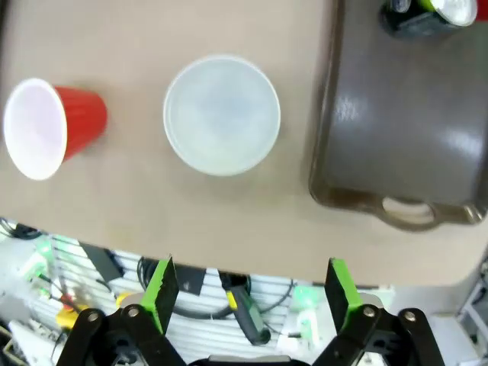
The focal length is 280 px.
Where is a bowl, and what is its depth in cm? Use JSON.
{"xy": [222, 114], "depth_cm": 29.7}
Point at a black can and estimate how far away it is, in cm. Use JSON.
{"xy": [427, 13], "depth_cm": 16.2}
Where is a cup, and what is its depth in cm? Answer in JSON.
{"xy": [49, 126], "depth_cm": 21.1}
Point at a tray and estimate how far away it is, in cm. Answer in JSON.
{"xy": [396, 130], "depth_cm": 28.9}
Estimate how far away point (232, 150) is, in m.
0.31
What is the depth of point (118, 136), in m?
0.32
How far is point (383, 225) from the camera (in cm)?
33.3
